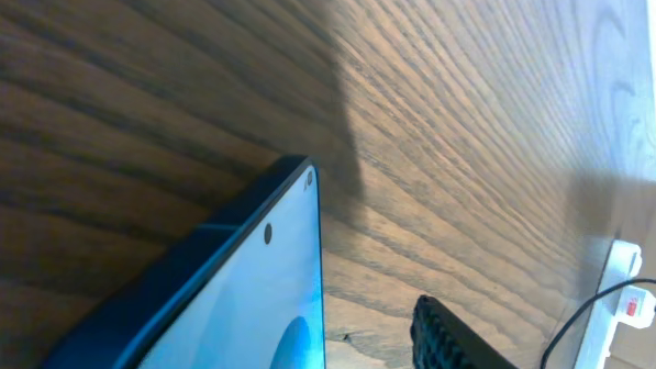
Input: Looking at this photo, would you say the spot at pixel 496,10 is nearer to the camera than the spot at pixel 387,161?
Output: No
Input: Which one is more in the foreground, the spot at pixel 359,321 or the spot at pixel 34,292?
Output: The spot at pixel 34,292
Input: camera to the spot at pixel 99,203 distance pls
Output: 0.071 meters
